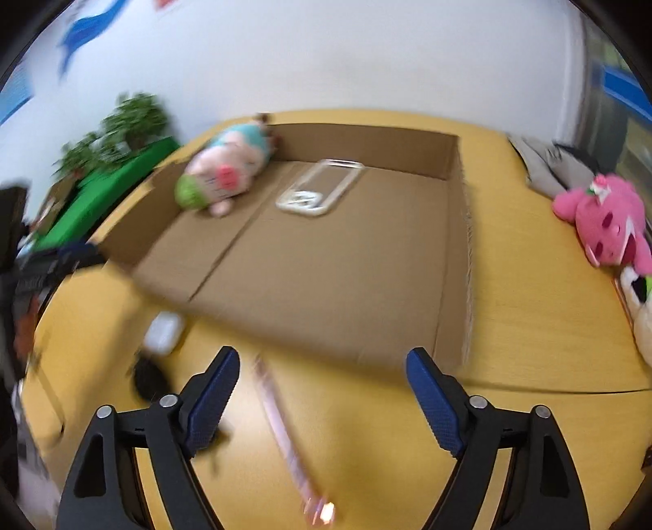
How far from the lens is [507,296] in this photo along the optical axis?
21.4cm

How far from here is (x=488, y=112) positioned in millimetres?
507

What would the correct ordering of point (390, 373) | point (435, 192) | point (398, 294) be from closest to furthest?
point (390, 373)
point (398, 294)
point (435, 192)

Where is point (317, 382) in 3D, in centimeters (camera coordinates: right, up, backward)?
(-0.5, -8.3, -19.3)

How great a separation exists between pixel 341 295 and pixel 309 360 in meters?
0.070

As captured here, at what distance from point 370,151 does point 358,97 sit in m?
0.458

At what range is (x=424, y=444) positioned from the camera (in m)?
0.149

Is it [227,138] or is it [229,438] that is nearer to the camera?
[229,438]

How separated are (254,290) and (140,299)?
17.8 cm

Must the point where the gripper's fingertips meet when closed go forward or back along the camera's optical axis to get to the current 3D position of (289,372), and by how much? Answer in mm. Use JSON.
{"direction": "forward", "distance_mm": 71}

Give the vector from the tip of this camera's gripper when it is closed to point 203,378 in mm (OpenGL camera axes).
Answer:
(-46, 0, 49)

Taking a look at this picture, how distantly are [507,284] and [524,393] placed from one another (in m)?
0.122

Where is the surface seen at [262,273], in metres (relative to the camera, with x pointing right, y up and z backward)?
(-0.067, 0.008, -0.269)

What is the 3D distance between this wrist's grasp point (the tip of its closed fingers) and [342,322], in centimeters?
9.4

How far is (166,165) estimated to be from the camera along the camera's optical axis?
1.062 feet

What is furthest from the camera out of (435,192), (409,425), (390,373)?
(435,192)

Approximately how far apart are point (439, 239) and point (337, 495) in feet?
0.910

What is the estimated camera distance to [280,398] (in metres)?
0.187

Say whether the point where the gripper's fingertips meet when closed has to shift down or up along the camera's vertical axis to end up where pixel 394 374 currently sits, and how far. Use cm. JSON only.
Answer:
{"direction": "down", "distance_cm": 4.0}

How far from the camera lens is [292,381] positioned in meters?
0.195

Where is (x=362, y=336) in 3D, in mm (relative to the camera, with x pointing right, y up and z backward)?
(34, -48, -211)

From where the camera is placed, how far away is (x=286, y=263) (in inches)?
10.75

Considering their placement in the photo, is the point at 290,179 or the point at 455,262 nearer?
the point at 455,262

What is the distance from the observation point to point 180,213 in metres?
0.373

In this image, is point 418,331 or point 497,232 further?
point 497,232

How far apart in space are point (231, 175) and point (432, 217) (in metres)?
0.284

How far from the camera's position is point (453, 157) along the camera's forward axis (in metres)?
0.300
